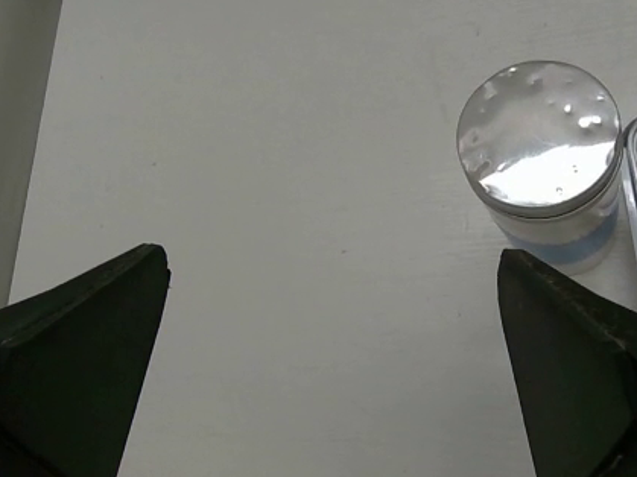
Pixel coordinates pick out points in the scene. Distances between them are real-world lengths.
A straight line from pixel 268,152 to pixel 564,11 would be 9 inches long.
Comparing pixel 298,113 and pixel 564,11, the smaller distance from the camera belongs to pixel 564,11.
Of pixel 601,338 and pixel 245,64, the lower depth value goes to pixel 601,338.
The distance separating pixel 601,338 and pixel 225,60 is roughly 17 inches.
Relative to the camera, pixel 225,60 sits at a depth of 19 inches.
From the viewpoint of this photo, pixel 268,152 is 17 inches away.
